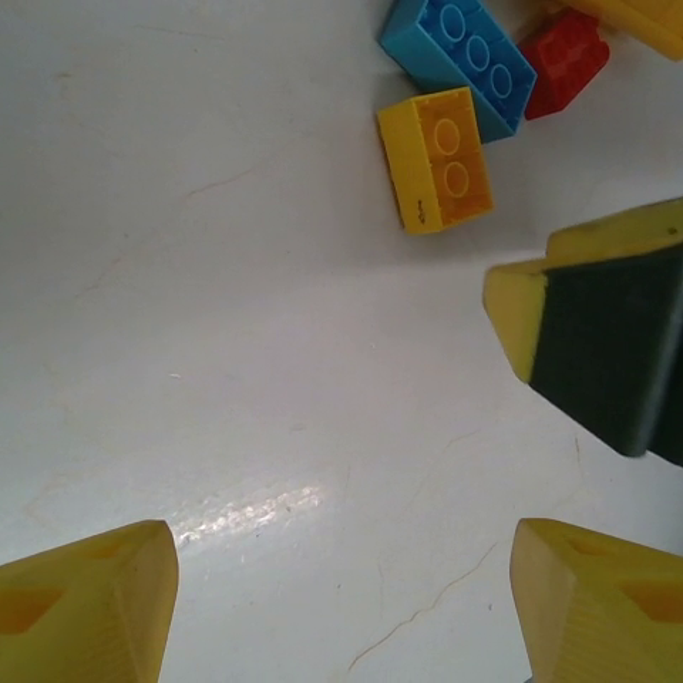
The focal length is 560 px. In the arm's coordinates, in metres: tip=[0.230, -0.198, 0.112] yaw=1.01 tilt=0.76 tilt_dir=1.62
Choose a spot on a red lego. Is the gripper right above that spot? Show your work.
Red lego: pixel (565, 50)
Where the gripper would land: (149, 446)
Error right in the picture ≈ 0.183 m
Error up in the picture ≈ 0.156 m
Picture right, in the arm's axes = (cos(yaw), sin(yaw)) = (cos(1.01), sin(1.01)) = (0.532, 0.847)
Picture up, in the arm's axes = (-sin(yaw), cos(yaw)) = (-0.847, 0.532)
Move = error right × picture right + error up × picture up = 0.183 × (0.532, 0.847) + 0.156 × (-0.847, 0.532) = (-0.035, 0.238) m
New position = tip + move = (0.230, -0.198) + (-0.035, 0.238) = (0.195, 0.040) m
Distance to move = √((-0.035)² + 0.238²) = 0.241 m
Lined up (within 0.02 m)? 0.241 ≥ 0.02, so no
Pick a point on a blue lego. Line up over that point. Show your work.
Blue lego: pixel (448, 43)
Where the gripper would land: (149, 446)
Error right in the picture ≈ 0.106 m
Error up in the picture ≈ 0.139 m
Picture right, in the arm's axes = (cos(yaw), sin(yaw)) = (cos(1.01), sin(1.01)) = (0.532, 0.847)
Picture up, in the arm's axes = (-sin(yaw), cos(yaw)) = (-0.847, 0.532)
Move = error right × picture right + error up × picture up = 0.106 × (0.532, 0.847) + 0.139 × (-0.847, 0.532) = (-0.061, 0.164) m
New position = tip + move = (0.230, -0.198) + (-0.061, 0.164) = (0.169, -0.034) m
Distance to move = √((-0.061)² + 0.164²) = 0.175 m
Already lined up (within 0.02 m)? 0.175 ≥ 0.02, so no
